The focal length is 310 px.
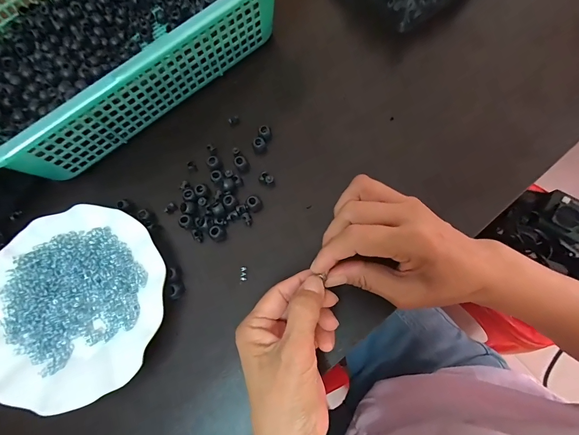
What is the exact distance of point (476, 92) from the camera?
0.338m

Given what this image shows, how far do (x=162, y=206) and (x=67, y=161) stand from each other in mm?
104

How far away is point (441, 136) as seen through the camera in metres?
0.380

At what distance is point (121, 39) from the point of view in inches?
15.92

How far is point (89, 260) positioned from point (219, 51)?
0.260 meters

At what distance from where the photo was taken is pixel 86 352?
11.44 inches

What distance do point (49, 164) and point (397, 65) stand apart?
0.411m

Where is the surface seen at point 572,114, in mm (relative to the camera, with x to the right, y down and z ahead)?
(299, -109, 328)

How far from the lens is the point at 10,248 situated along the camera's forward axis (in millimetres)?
317

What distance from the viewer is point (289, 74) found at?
16.65 inches

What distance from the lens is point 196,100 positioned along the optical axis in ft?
1.272

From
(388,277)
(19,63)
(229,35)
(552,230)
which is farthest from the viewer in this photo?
(552,230)

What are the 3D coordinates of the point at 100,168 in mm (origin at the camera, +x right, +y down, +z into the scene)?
(-224, -58, 366)

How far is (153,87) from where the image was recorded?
1.055 feet

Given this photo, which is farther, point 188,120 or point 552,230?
point 552,230

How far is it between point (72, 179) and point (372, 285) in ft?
1.164

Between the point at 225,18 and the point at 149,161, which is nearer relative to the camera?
the point at 225,18

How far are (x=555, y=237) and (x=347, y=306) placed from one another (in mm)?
475

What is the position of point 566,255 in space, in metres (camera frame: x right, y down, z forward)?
(0.474, 0.065, 0.531)

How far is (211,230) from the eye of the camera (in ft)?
1.039

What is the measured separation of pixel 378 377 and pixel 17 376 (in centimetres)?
39.8

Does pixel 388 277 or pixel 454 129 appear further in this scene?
pixel 454 129

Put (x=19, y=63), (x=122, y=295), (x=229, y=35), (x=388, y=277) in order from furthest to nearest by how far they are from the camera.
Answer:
(x=19, y=63), (x=229, y=35), (x=122, y=295), (x=388, y=277)
